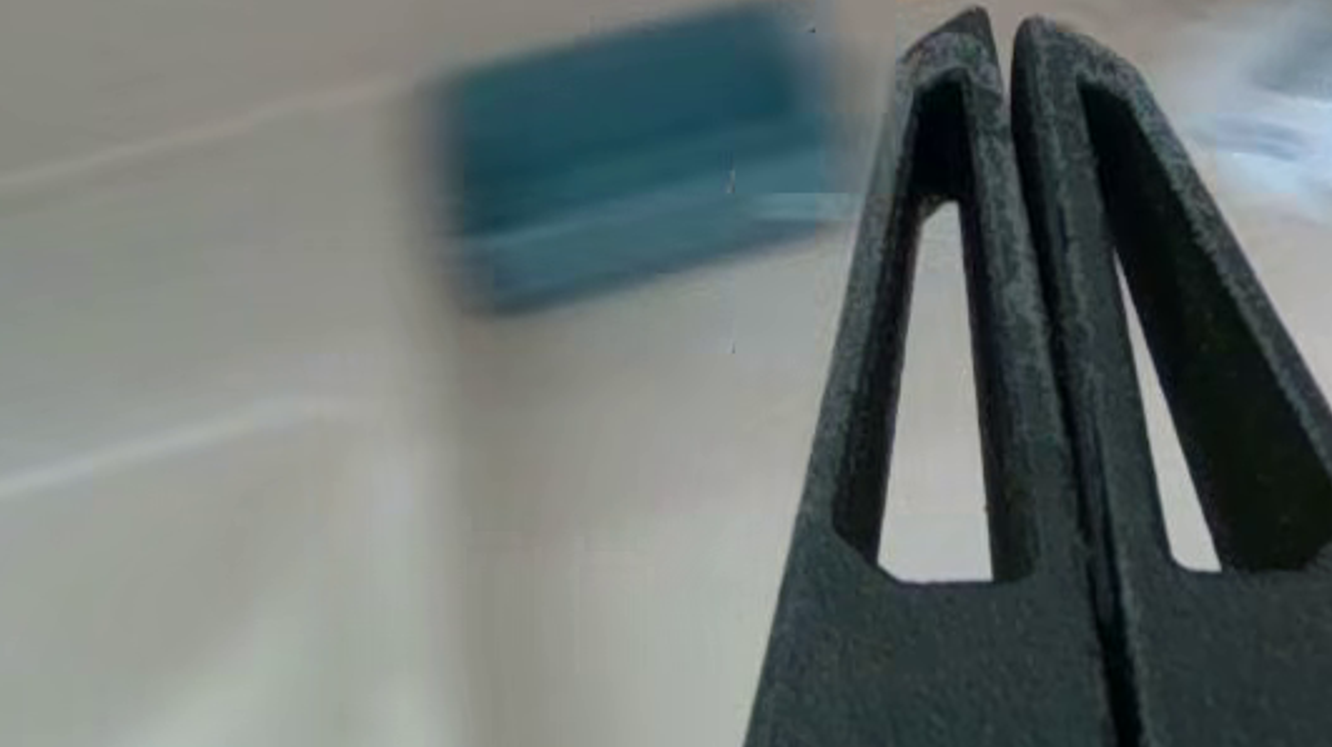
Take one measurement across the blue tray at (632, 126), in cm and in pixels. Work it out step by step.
Physical size ≈ 7.6 cm
Edge pixels: (610, 33), (668, 274)
Apparent size = √((668 − 610)² + (274 − 33)²) = 248 px
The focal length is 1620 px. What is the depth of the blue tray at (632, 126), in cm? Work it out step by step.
Distance from the camera = focal length × physical size / apparent size = 1620 × 7.6 / 248 = 49.6 cm
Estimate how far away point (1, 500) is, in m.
0.398
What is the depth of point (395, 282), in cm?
43.6
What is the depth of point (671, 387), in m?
0.473
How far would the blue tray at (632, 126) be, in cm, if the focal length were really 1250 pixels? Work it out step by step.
Distance from the camera = focal length × physical size / apparent size = 1250 × 7.6 / 248 = 38.3 cm
